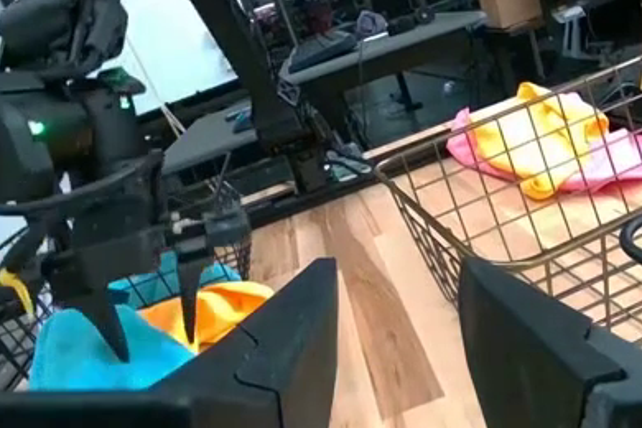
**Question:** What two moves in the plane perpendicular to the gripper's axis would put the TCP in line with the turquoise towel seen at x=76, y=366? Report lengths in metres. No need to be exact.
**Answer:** 0.22 m to the left / 0.20 m down

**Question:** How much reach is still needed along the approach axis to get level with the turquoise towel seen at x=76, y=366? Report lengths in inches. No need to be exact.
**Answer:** around 9 in

